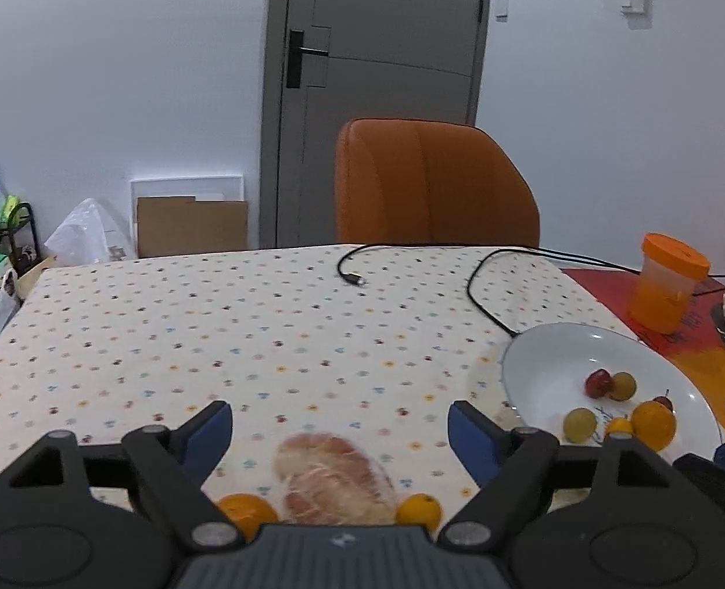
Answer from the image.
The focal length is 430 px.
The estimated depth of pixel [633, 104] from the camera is 90.1 centimeters.
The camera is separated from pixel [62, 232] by 128.7 centimeters.
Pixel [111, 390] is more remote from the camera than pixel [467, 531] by 23.0 centimeters.
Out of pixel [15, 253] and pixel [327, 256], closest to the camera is pixel [327, 256].
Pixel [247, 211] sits 160.7 centimeters from the camera.
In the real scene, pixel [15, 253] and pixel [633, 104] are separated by 213.7 centimeters, point to point.
